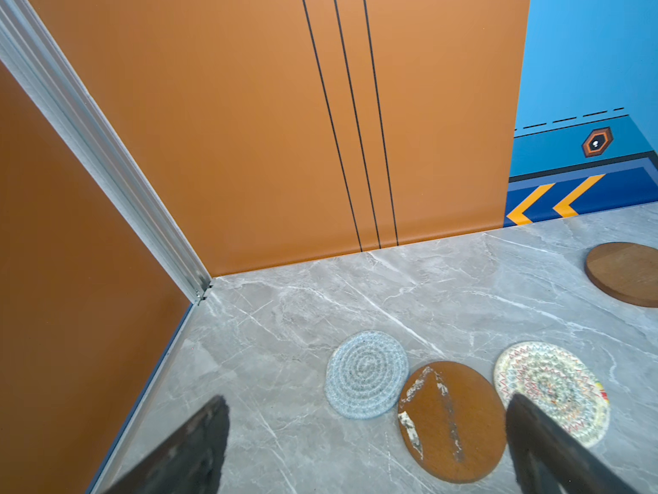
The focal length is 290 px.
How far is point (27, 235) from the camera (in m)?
0.332
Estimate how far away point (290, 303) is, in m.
0.478
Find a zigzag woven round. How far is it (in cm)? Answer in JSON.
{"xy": [538, 371], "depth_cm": 31.8}
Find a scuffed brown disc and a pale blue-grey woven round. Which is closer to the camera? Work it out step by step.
Scuffed brown disc: pixel (451, 408), depth ~ 30.2 cm
Pale blue-grey woven round: pixel (368, 366), depth ~ 36.1 cm
Compare the depths: 30.2 < 36.1
Closer to the camera: scuffed brown disc
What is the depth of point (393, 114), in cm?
43.1
